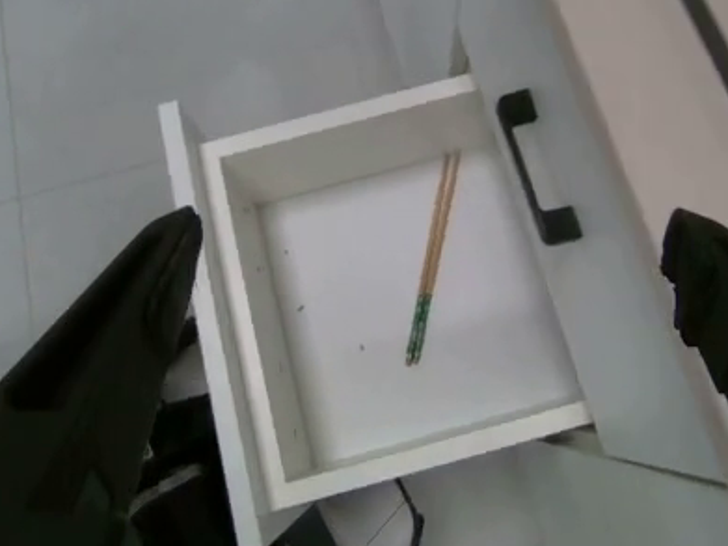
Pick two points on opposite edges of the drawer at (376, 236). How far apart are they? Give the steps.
Physical size: about 33.0 cm
Edges: (351, 106), (421, 468)
Apparent size = sqrt((421 - 351)^2 + (468 - 106)^2) = 369 px
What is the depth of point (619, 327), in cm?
35.3
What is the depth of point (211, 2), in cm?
122.7
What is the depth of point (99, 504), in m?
0.08
